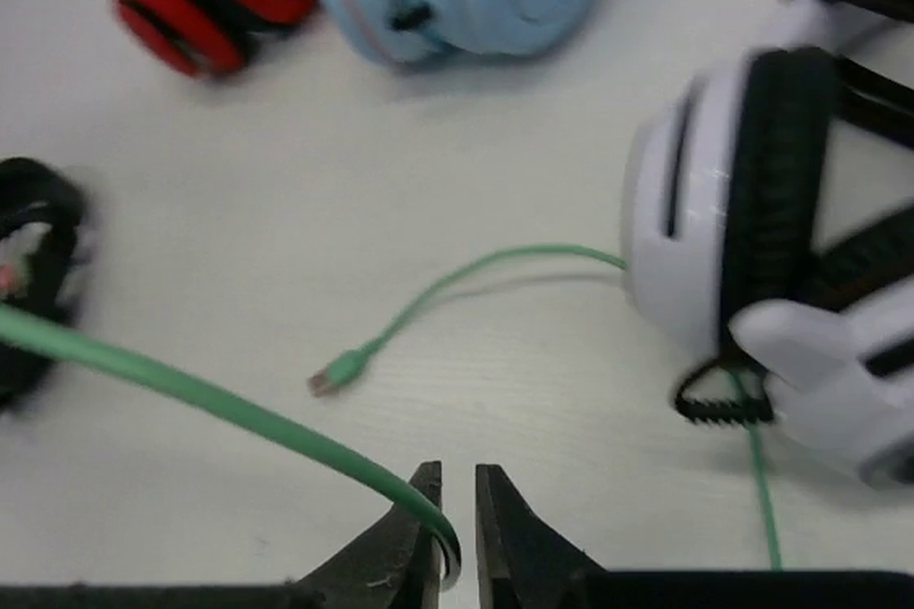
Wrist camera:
Sweeping a sheet leftward across the whole view, which ends up covered last: the padded ear cup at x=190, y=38 or the light-blue headphones? the padded ear cup
If I tell a helper to swap the padded ear cup with the light-blue headphones, in which direction would they carry the light-blue headphones across the image, right or left? left
